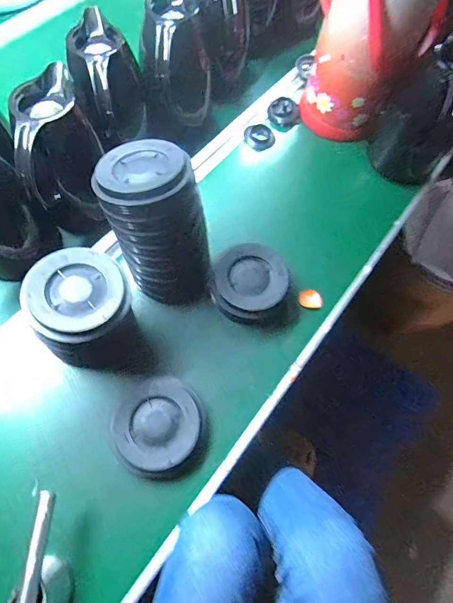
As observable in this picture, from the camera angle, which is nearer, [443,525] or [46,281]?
[46,281]

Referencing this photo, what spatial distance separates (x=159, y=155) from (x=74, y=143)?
0.457ft

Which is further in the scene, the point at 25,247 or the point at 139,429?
the point at 25,247

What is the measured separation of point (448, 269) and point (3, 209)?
134.9 centimetres

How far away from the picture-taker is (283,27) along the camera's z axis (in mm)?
827

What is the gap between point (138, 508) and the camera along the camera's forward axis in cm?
47.1

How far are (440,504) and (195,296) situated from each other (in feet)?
4.632

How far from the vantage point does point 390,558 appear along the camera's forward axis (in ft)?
4.713

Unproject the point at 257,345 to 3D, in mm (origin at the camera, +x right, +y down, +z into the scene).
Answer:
(46, 66, 552)

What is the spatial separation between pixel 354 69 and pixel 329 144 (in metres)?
0.154

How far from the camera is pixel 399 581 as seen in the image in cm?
137.3

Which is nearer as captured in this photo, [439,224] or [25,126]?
[25,126]

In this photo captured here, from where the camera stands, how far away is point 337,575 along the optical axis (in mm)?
361

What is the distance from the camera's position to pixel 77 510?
461 mm

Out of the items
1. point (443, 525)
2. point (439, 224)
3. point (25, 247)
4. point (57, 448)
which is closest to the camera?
point (57, 448)

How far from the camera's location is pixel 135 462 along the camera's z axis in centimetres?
45.7

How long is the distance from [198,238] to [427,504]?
149.0cm

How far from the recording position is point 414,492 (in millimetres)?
1453

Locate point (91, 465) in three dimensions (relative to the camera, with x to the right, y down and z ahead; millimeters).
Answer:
(-176, 214, 478)

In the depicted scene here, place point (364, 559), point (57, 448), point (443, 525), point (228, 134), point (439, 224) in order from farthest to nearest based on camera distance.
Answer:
point (443, 525) > point (439, 224) > point (228, 134) > point (57, 448) > point (364, 559)

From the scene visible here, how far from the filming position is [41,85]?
0.478 meters

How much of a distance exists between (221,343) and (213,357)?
25mm

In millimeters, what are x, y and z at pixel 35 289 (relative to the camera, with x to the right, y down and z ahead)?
(-222, -14, 428)
